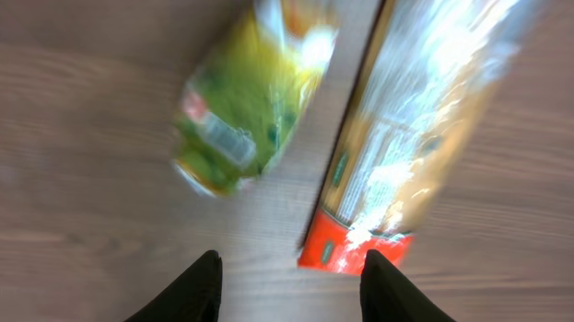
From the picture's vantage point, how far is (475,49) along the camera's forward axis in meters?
0.161

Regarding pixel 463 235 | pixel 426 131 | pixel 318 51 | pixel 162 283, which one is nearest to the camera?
pixel 318 51

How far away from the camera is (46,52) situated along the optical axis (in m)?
0.203

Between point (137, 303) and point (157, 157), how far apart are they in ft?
0.587

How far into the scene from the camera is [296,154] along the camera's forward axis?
0.771ft

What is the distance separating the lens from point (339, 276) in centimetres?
29.3

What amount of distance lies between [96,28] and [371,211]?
0.224 metres

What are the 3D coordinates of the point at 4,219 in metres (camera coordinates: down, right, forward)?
(0.053, -0.254, 0.267)

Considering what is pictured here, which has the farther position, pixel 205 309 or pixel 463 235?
pixel 463 235

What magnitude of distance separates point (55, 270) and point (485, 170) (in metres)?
0.407

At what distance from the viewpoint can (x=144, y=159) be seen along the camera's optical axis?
0.782ft

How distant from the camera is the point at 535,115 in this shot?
0.219m

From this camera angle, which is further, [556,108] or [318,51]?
[556,108]

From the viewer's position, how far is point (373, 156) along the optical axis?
19.7 cm

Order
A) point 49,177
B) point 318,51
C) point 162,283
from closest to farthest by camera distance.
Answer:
1. point 318,51
2. point 49,177
3. point 162,283

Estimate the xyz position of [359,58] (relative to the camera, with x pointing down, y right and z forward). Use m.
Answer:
(-0.070, 0.049, 0.203)

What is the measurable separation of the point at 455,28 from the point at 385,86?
0.151ft

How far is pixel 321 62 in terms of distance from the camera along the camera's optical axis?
153 millimetres

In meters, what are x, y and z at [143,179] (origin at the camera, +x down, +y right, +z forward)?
(0.016, -0.119, 0.247)

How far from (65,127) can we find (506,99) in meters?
0.329

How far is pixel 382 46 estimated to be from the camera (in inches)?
7.11

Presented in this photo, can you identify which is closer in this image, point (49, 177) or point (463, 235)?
point (49, 177)

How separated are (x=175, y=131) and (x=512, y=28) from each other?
0.731ft
